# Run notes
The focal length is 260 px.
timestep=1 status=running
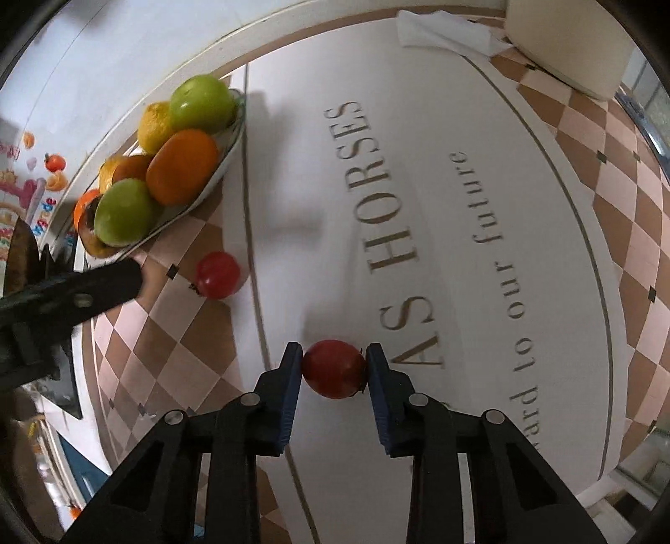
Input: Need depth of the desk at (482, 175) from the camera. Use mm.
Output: 136mm
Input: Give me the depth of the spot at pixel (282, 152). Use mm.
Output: 179mm
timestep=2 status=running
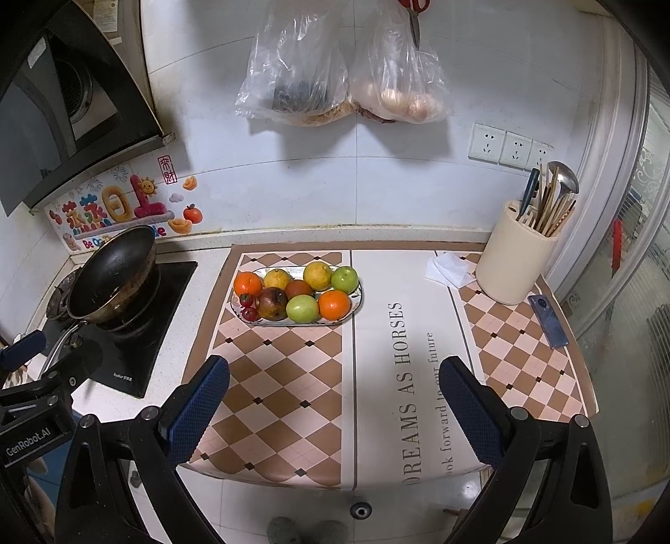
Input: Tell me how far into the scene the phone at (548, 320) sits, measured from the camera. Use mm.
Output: 467mm
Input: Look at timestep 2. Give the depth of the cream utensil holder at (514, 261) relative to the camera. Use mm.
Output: 445mm
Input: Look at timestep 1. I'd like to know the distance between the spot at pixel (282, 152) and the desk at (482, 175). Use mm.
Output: 145mm
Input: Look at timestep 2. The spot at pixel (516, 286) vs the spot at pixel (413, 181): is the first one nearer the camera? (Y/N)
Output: Y
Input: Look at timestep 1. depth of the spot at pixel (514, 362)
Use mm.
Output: 114mm
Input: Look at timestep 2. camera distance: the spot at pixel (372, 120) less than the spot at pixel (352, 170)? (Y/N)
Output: Y
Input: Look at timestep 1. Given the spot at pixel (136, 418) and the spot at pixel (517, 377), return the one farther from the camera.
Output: the spot at pixel (136, 418)
